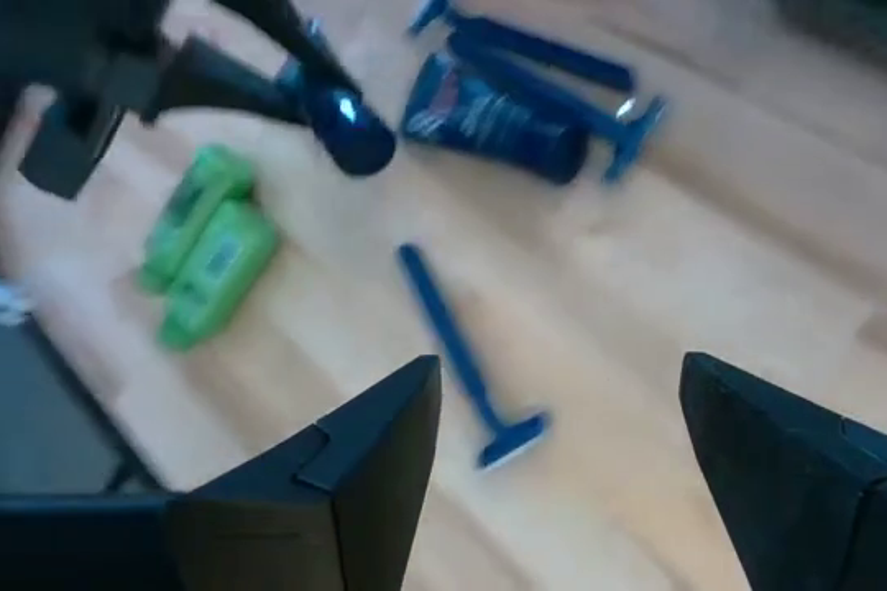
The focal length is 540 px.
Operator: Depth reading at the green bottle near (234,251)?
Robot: 11.6 inches
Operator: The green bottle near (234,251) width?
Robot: 1.4 inches
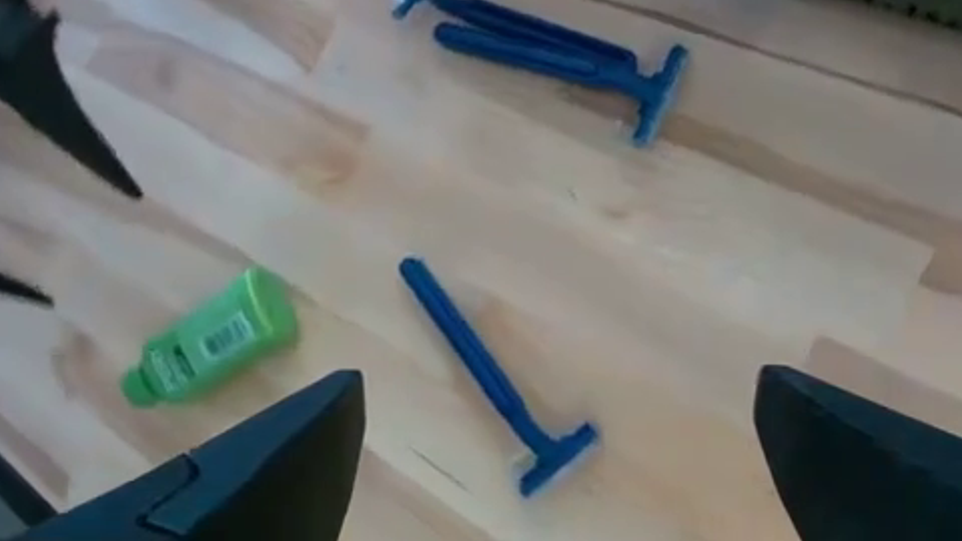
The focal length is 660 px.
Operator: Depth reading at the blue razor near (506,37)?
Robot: 11.3 inches
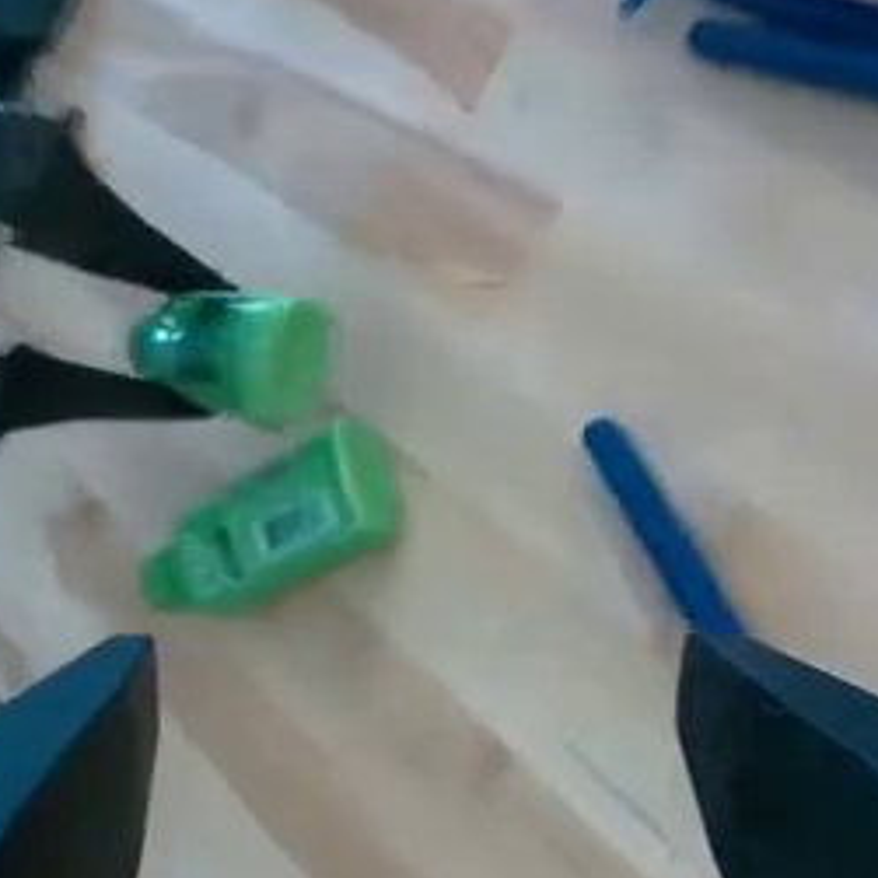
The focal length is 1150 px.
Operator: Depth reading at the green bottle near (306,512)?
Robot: 13.3 inches
